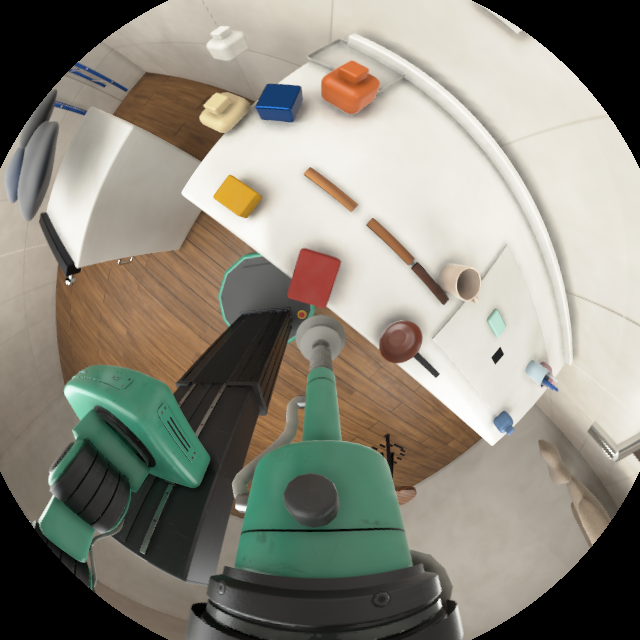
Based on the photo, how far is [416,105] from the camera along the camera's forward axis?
293mm

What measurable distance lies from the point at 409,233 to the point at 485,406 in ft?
2.36

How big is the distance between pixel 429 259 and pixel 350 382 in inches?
51.77

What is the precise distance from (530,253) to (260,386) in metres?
0.91

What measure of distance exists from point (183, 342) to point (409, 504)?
11.761 feet

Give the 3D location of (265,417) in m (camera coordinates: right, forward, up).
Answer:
(-0.488, 1.731, -0.872)

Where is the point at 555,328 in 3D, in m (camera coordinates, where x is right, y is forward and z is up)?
(0.992, 0.500, -0.036)

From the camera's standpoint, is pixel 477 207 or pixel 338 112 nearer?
pixel 338 112

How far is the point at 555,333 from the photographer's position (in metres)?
0.51

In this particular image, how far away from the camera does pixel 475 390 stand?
1.885 feet

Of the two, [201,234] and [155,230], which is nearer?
[155,230]

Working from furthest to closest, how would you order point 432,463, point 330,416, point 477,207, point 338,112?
1. point 432,463
2. point 477,207
3. point 338,112
4. point 330,416

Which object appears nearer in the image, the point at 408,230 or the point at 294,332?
the point at 408,230

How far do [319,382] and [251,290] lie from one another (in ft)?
3.48

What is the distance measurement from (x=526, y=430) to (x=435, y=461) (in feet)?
4.28

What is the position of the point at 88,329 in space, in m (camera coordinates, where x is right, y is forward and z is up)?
(-2.746, 1.448, -0.113)

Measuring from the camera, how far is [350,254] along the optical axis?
0.43 metres

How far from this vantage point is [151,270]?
50.02 inches

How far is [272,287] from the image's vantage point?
3.566 ft

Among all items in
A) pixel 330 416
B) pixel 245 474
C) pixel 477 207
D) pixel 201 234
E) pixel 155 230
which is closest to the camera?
pixel 245 474

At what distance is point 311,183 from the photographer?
381 mm

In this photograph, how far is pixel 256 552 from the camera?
0.088 ft

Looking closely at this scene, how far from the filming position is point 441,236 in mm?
414
